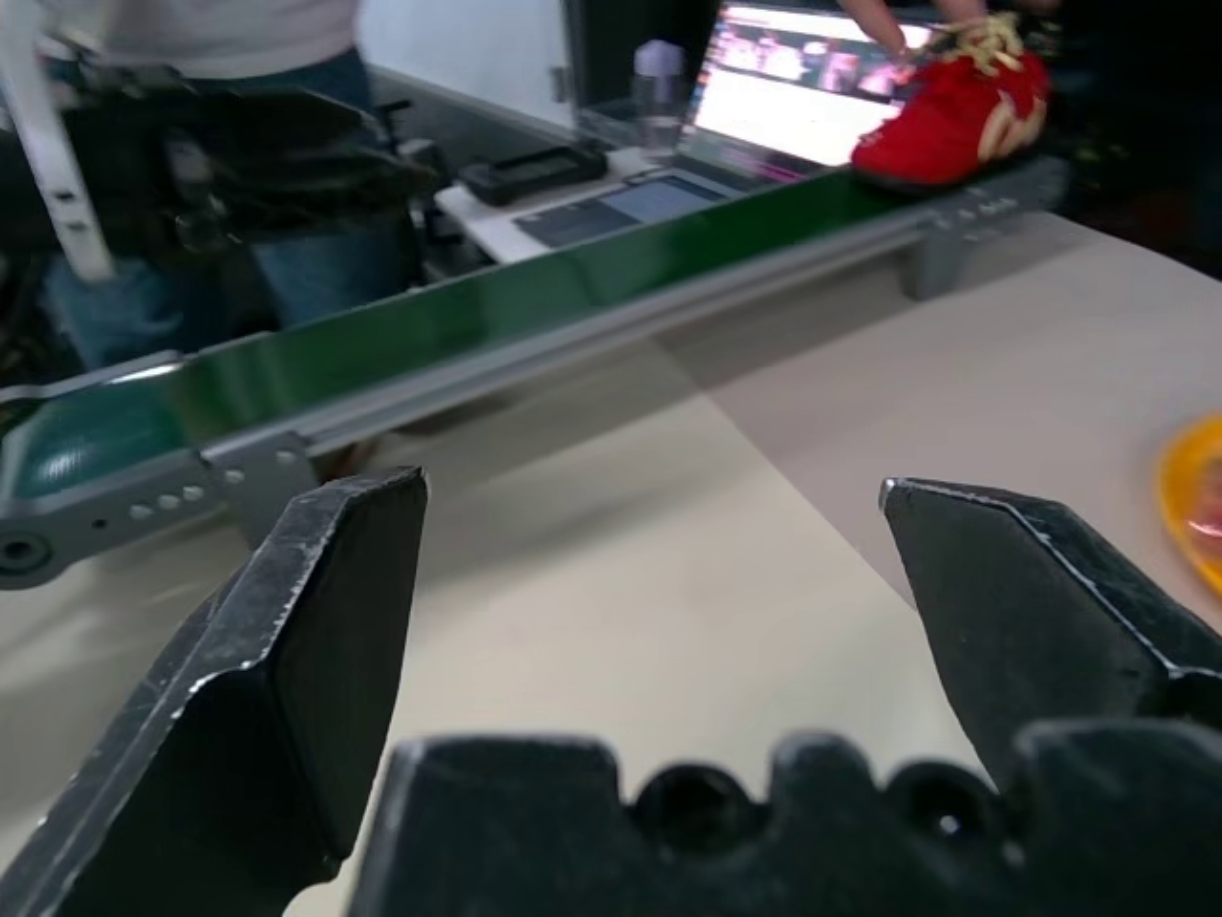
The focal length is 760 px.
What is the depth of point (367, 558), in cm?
7.7
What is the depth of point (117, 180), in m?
0.267
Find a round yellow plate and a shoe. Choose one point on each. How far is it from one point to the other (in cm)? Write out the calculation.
Round yellow plate: at (1180, 486), depth ≈ 33.5 cm
Shoe: at (978, 109), depth ≈ 48.1 cm
Gap in the image plane ≈ 23.6 cm
Depth gap = 48.1 - 33.5 = 14.6 cm
Distance = sqrt(gap in the image plane^2 + depth gap^2) = sqrt(23.6^2 + 14.6^2) = 27.8 cm
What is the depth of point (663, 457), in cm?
39.3
